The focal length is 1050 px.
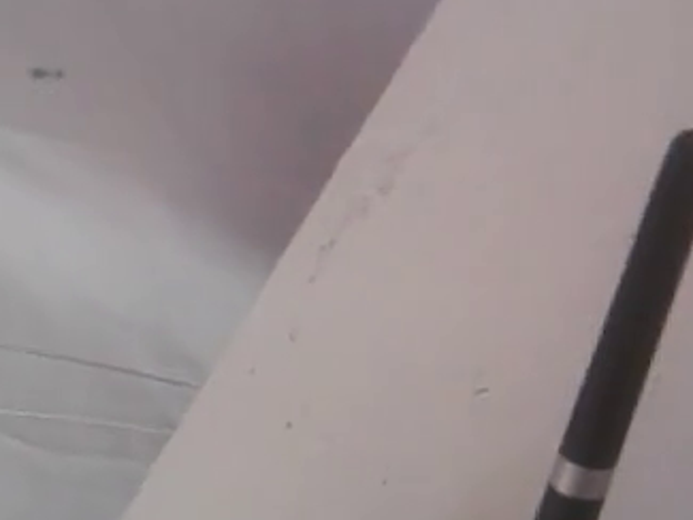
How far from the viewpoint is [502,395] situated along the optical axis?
25.8 centimetres

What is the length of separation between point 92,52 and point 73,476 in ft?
1.046

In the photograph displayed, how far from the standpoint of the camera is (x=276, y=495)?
1.190ft

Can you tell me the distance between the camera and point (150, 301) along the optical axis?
0.534 meters

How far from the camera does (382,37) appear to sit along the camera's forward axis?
0.450 metres

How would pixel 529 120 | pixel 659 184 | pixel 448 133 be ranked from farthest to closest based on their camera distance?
pixel 448 133, pixel 529 120, pixel 659 184

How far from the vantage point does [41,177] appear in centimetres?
46.7

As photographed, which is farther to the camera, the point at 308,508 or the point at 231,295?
the point at 231,295

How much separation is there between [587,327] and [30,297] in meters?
0.364

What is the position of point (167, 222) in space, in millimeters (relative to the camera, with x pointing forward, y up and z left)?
(492, 17, 84)

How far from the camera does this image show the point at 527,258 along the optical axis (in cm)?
26.2

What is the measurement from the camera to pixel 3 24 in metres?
0.414

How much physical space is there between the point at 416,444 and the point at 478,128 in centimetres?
9.0

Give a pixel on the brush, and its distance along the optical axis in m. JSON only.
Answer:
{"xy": [608, 386], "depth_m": 0.165}

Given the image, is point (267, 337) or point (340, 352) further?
point (267, 337)

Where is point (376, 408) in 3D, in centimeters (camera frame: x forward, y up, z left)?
(31.4, -4.5, -0.9)

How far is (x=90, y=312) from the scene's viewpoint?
0.541 m

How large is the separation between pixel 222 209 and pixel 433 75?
0.608ft
